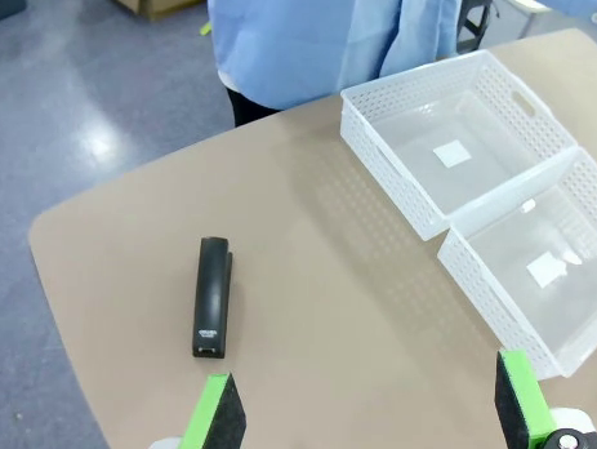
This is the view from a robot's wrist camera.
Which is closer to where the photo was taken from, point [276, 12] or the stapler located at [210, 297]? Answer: stapler located at [210, 297]
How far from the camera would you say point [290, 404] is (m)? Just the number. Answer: 0.444
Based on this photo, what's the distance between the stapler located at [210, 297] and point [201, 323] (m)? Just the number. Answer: 0.026
